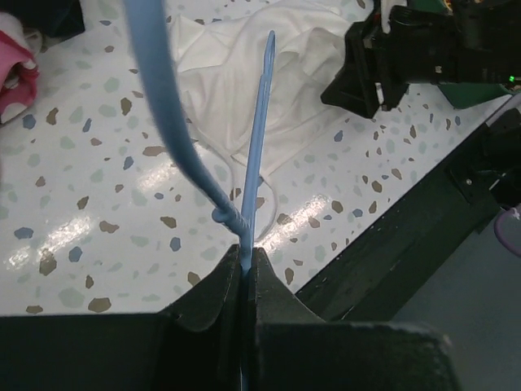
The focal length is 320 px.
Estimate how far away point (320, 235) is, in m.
0.411
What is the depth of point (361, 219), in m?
0.433
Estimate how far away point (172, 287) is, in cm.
35.0
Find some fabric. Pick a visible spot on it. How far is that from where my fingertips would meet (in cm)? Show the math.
Where the fingertips would meet: at (248, 250), depth ≈ 14.8 cm
Fabric: at (19, 69), depth ≈ 29.0 cm
Ahead = object depth - fingertip depth = 29.0 - 14.8 = 14.2 cm
Right of the fingertips ≈ -22.0 cm
Down from the fingertips ≈ -14.3 cm
Distance = sqrt(ahead^2 + right^2 + down^2) = sqrt(14.2^2 + (-22.0)^2 + (-14.3)^2) = 29.8 cm
